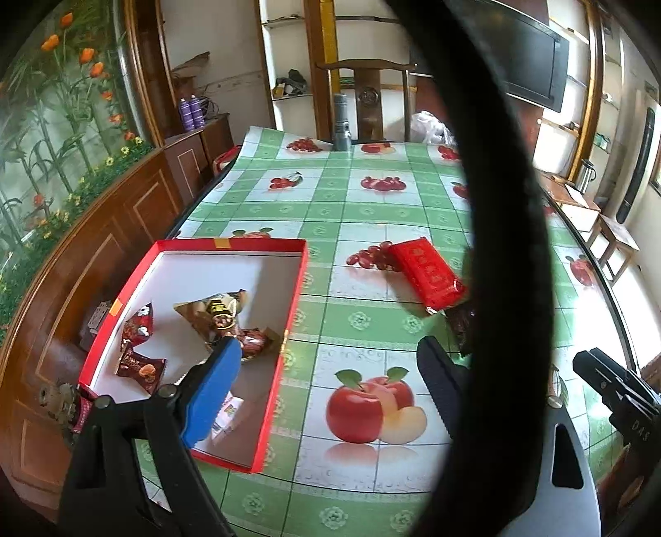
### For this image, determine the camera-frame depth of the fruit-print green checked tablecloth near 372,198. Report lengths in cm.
~42.7cm

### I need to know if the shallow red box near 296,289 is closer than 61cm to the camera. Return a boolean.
true

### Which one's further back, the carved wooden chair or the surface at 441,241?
the carved wooden chair

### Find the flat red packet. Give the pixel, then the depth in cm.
427,272, 28.2cm

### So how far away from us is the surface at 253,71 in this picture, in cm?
~117.9cm

